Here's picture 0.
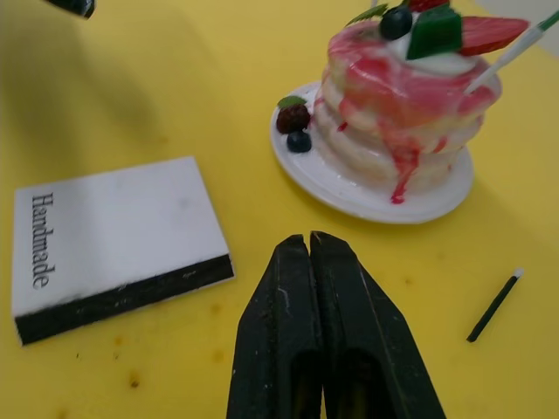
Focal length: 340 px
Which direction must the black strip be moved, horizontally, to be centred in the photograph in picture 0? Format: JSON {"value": "right"}
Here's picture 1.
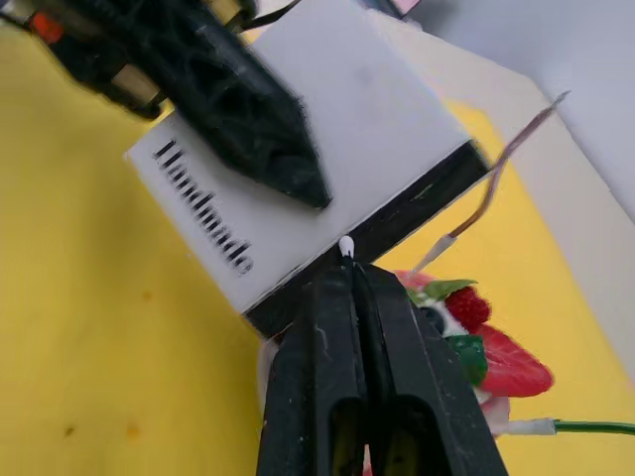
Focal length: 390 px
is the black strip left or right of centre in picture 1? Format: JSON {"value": "right"}
